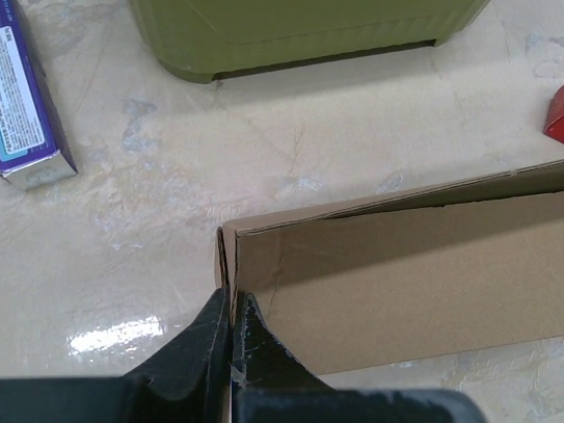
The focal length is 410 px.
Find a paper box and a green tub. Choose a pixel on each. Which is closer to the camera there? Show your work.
Paper box: at (466, 265), depth ≈ 16.9 cm
Green tub: at (206, 29), depth ≈ 30.9 cm
Depths: 16.9 < 30.9
Closer to the camera: paper box
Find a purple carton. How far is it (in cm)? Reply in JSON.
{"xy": [26, 135], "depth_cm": 31.7}
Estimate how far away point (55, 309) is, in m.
0.318
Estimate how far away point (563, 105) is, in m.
0.381
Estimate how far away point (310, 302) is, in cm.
16.1
